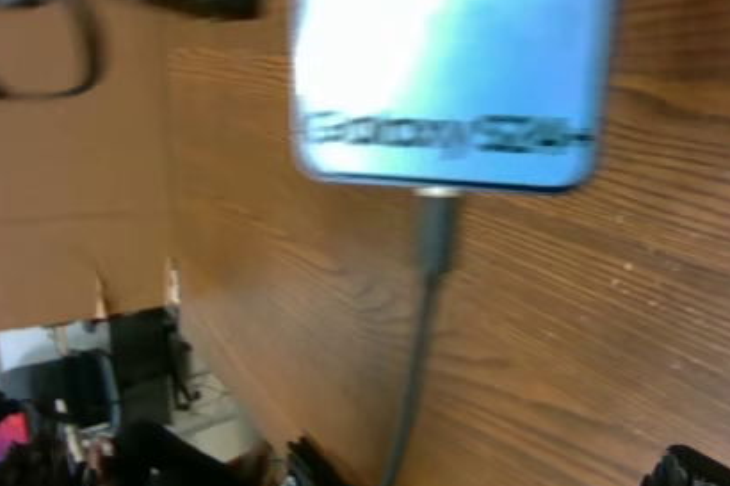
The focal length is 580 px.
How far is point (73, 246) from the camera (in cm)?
79.5
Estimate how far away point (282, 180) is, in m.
0.545
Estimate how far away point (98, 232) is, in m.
0.809
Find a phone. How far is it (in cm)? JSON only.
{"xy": [454, 32], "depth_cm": 13.8}
